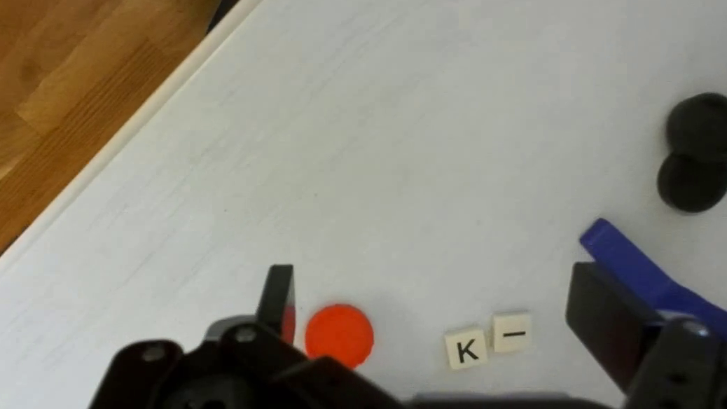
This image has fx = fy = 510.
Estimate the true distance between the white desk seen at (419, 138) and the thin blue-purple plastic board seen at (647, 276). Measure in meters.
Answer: Around 0.118 m.
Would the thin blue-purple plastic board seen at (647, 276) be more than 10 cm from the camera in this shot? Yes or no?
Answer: Yes.
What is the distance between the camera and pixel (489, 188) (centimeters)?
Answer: Around 23.3 cm.
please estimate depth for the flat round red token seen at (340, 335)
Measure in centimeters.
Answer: Around 23.5 cm.
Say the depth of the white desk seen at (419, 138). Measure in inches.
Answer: Around 8.8 in.
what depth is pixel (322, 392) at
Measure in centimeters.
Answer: Around 8.7 cm.
